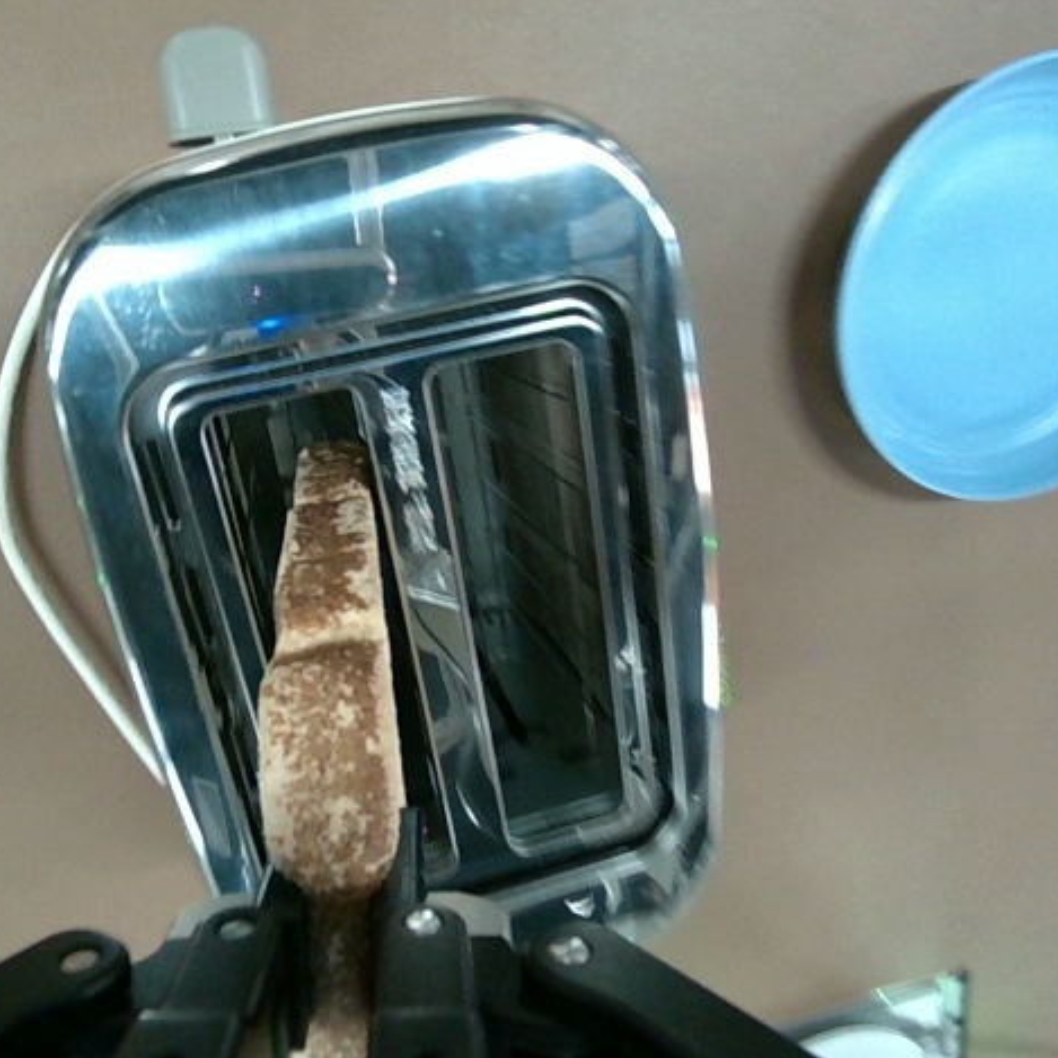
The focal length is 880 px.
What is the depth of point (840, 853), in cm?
51.7
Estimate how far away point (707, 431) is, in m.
0.420
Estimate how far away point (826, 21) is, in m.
0.370
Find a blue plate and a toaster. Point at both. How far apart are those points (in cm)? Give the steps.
Blue plate: pixel (980, 298), depth ≈ 41.4 cm
Toaster: pixel (438, 283), depth ≈ 19.5 cm
Offset in the image plane ≈ 27.2 cm
Depth offset = 41.4 − 19.5 = 21.9 cm
Straight-line distance = √(offset in the image plane² + depth offset²) = √(27.2² + 21.9²) = 34.9 cm
